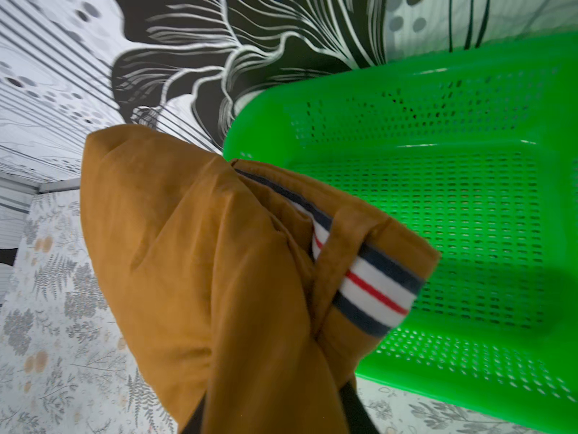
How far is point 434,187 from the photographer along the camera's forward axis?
11.46 inches

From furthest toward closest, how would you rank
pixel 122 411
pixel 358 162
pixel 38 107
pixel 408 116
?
pixel 122 411, pixel 38 107, pixel 358 162, pixel 408 116

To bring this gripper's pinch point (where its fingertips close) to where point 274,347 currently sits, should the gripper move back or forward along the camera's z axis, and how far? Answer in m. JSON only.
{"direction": "back", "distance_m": 0.027}

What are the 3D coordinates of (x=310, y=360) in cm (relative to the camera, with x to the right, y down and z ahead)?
(0.6, 3.8, 7.0)

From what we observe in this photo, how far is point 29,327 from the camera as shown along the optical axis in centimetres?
52.3

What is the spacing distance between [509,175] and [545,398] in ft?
0.64

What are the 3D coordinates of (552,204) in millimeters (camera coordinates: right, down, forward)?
(257, -11, 249)

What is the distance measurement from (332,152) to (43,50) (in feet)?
1.18

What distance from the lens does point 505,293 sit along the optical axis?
0.805ft

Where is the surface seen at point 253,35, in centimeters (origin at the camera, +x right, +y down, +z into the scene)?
(-3.6, -16.7, 23.7)

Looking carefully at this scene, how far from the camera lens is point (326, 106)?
281mm

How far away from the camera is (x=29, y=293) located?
553 mm

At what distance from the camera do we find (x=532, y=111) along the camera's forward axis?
9.52 inches

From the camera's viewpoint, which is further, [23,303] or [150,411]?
[23,303]

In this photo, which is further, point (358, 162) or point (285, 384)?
point (358, 162)

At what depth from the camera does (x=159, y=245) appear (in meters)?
0.12

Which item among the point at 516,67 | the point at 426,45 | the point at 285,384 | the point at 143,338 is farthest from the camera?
the point at 426,45

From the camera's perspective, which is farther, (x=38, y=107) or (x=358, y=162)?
(x=38, y=107)

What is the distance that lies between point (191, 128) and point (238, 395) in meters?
0.40

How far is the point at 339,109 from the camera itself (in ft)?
0.93

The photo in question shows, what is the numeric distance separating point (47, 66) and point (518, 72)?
1.628 feet

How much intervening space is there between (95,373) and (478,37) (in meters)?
0.69

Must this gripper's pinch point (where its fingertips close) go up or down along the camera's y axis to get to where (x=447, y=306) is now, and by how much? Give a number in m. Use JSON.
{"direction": "down", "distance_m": 0.035}

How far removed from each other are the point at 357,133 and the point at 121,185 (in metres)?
0.27

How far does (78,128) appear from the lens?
0.40 metres

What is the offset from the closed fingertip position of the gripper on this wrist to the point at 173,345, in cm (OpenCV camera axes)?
(-5.3, 0.8, 2.1)

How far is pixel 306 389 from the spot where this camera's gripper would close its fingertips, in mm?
36
